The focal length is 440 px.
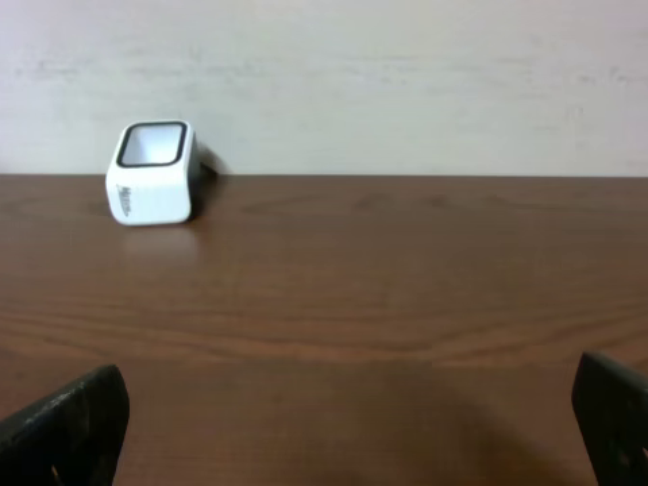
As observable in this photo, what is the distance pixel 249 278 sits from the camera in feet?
1.35

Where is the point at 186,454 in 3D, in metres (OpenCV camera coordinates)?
(-0.081, 0.126, 0.263)

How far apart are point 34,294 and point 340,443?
31.2 cm

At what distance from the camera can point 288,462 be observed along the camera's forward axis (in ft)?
0.84

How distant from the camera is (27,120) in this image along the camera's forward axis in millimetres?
601

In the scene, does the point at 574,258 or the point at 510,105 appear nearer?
the point at 574,258

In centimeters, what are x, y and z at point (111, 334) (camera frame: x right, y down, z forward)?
(-16.8, 7.2, 35.4)

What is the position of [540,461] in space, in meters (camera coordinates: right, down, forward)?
(0.126, 0.127, 0.247)

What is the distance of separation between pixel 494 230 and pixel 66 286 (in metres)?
0.43

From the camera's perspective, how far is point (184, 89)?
0.56 m

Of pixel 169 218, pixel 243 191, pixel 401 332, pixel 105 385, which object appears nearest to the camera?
pixel 105 385

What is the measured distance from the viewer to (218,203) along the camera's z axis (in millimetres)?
547

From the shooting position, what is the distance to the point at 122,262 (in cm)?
44.1

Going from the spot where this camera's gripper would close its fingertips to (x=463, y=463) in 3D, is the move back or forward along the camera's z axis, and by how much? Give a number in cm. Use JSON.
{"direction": "forward", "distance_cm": 15.4}

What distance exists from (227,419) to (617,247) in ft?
1.33

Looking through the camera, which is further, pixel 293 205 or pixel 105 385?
pixel 293 205

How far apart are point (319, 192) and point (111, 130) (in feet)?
0.97

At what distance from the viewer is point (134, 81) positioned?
56.2 cm

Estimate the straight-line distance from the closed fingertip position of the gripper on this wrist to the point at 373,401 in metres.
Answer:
0.21

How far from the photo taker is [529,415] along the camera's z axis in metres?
0.27

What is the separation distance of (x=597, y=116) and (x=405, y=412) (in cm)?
47.5

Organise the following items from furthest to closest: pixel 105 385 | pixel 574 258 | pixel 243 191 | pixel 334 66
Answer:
1. pixel 243 191
2. pixel 334 66
3. pixel 574 258
4. pixel 105 385

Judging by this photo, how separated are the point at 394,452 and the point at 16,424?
0.749 feet

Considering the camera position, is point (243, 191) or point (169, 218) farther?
point (243, 191)

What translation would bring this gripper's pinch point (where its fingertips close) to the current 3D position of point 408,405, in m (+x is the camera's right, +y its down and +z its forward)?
(0.052, 0.072, 0.189)

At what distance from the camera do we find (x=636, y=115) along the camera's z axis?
1.746 ft

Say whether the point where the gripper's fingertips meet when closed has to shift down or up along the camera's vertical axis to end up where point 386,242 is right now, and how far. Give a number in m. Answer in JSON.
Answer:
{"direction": "up", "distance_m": 0.035}
